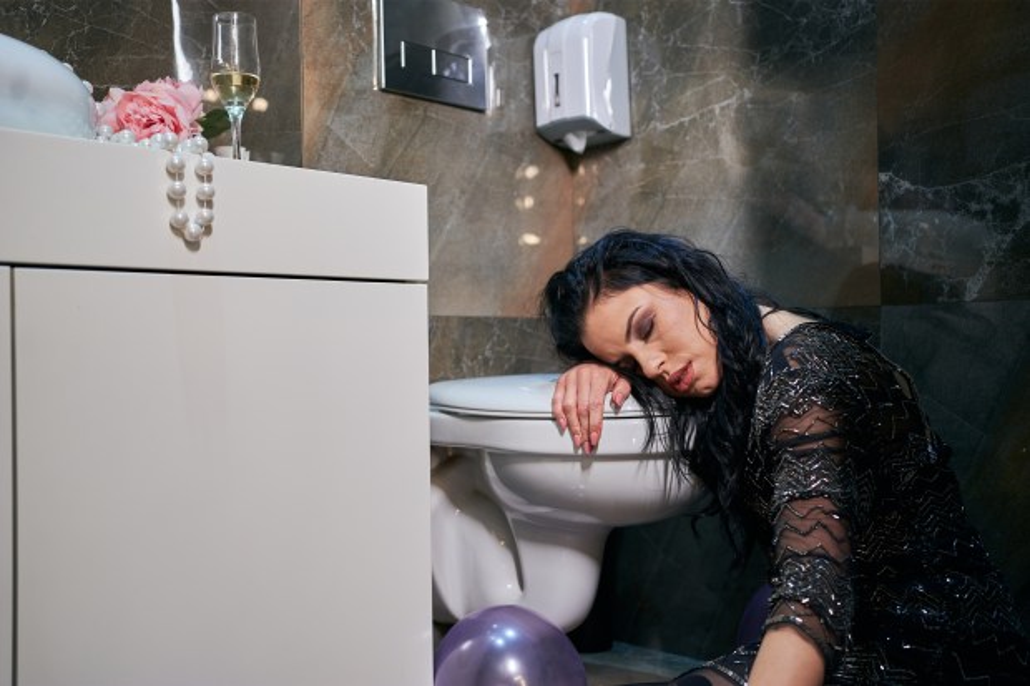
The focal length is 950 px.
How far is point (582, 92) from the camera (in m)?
1.966
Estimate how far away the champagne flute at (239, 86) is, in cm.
127.6
